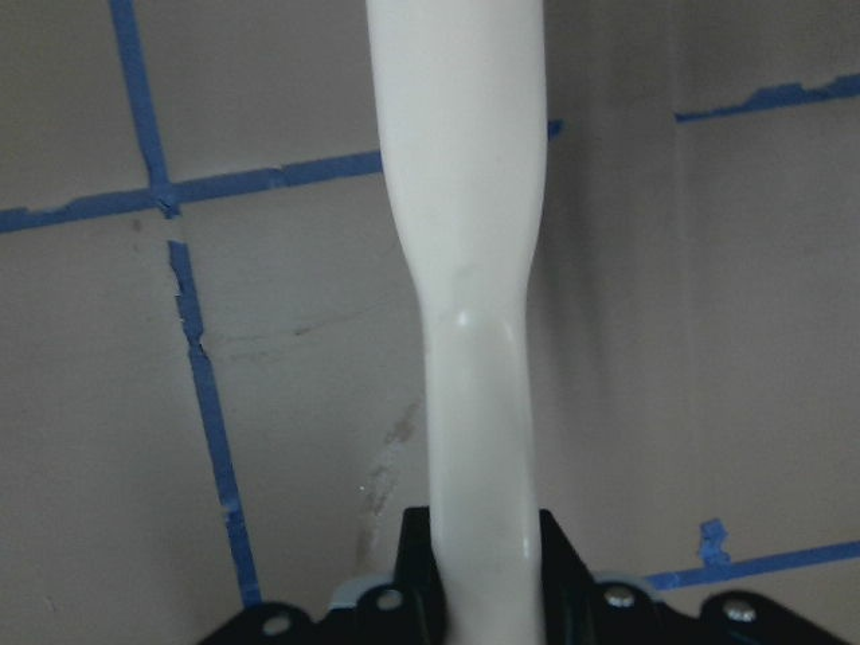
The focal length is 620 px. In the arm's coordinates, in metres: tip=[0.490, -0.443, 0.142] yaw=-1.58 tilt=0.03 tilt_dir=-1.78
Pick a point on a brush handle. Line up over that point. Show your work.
Brush handle: at (458, 63)
Going straight down, the gripper lands at: (478, 547)
Gap right in the image ≈ -0.004 m
Gap up in the image ≈ 0.115 m
Image right, in the arm's axes = (cos(yaw), sin(yaw)) = (cos(-1.58), sin(-1.58)) = (-0.009, -1.000)
Image up, in the arm's axes = (-sin(yaw), cos(yaw)) = (1.000, -0.009)
Move = gap right × image right + gap up × image up = -0.004 × (-0.009, -1.000) + 0.115 × (1.000, -0.009) = (0.115, 0.003) m
Target = tip + move = (0.490, -0.443) + (0.115, 0.003) = (0.605, -0.440) m
Distance to move = √(0.115² + 0.003²) = 0.115 m
Lined up before moving (within 0.02 m)? 0.115 ≥ 0.02, so no
